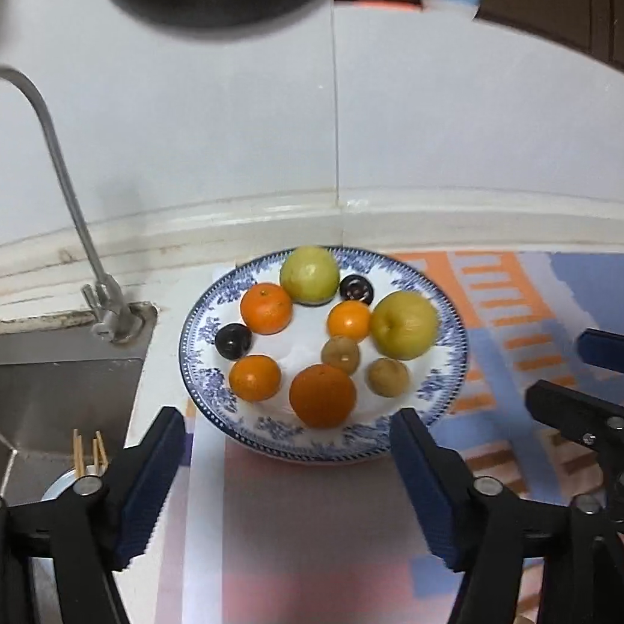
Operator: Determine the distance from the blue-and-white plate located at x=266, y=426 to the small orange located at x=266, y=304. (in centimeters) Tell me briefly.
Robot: They're about 9.4 cm apart.
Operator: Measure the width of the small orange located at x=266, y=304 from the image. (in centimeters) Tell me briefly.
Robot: It measures about 3.9 cm.
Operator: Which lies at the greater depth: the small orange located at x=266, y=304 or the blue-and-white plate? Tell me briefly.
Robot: The small orange, it's more distant.
